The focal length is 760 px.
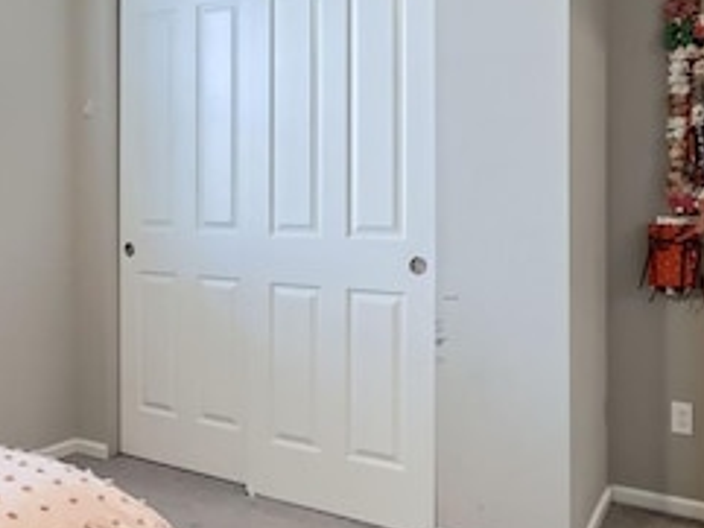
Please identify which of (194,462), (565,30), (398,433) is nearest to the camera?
(565,30)

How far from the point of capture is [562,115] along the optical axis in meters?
2.24

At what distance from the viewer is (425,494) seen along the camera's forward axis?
260 centimetres

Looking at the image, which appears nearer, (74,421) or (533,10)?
(533,10)

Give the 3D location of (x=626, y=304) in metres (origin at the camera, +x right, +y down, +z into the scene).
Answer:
(0.98, 0.14, 2.91)

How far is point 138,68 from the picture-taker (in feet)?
10.2

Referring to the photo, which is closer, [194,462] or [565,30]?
[565,30]

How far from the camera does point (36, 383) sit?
3.11 m

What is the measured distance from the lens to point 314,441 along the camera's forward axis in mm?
2802

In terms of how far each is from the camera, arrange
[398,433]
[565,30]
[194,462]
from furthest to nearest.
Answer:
[194,462], [398,433], [565,30]

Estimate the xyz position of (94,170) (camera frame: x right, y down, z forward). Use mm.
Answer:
(-1142, -416, 3204)

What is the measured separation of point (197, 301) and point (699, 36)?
207cm

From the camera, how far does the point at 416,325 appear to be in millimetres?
2581

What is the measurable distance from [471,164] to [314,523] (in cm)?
134

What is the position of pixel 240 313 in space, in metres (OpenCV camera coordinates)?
(-0.45, 0.19, 2.94)

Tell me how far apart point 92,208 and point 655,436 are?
2408 mm

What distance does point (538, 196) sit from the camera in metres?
2.30

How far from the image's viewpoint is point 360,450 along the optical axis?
2.71 metres

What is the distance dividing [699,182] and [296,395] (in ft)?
5.22

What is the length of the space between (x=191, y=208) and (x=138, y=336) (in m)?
0.62

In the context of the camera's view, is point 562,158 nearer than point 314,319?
Yes

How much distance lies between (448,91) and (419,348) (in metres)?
0.85

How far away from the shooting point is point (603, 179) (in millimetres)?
2730
